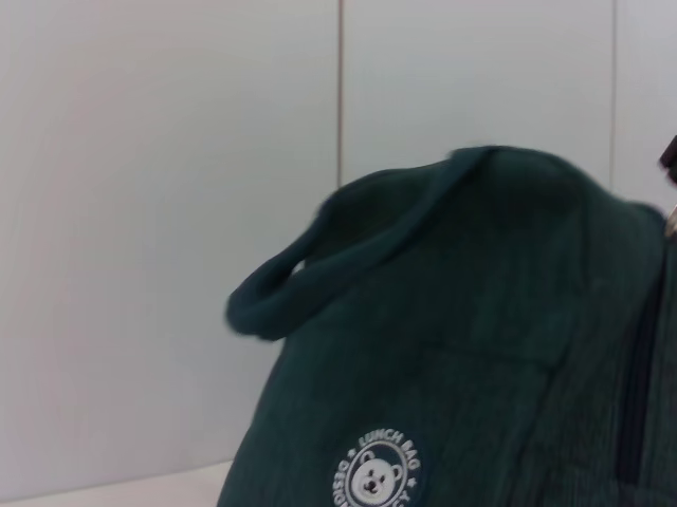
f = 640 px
Relative to the camera, point [127, 239] sits at a depth of 0.465 m.
Taking depth into account, point [37, 72] and point [127, 239] are 0.124 m apart.
From the lens, point [363, 125] is about 0.571 m away.
The 3D distance between point [61, 143] and point [526, 116] comes to 0.466 m.
